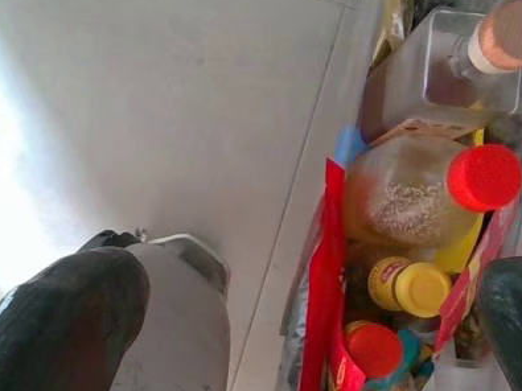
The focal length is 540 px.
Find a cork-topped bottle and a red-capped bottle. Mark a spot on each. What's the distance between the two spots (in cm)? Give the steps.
Cork-topped bottle: pixel (514, 36), depth: about 29.3 cm
Red-capped bottle: pixel (484, 176), depth: about 30.8 cm
Offset across the image: about 7.6 cm
Depth offset = 30.8 - 29.3 = 1.5 cm
Straight-line distance = sqrt(offset across the image^2 + depth offset^2) = sqrt(7.6^2 + 1.5^2) = 7.7 cm
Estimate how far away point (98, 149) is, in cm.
62.8
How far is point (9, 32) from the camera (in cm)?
61.8
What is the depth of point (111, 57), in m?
0.627
